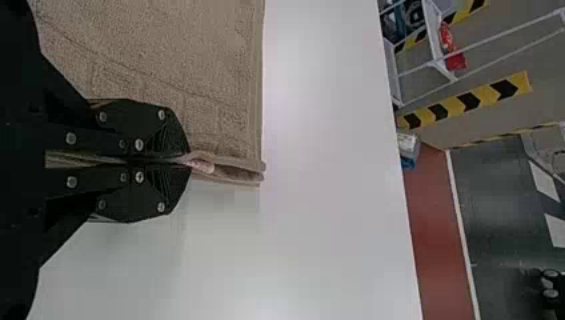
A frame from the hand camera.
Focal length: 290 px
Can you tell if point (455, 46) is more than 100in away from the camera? No.
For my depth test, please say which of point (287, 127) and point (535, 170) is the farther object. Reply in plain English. Point (535, 170) is the farther one.
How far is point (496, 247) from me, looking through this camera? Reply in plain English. 120.1in, roughly.
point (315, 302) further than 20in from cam No.
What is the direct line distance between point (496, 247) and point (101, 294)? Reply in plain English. Estimated: 150.0in.
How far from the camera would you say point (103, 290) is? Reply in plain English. Roughly 6.8in from the viewpoint.
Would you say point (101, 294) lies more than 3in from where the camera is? Yes.
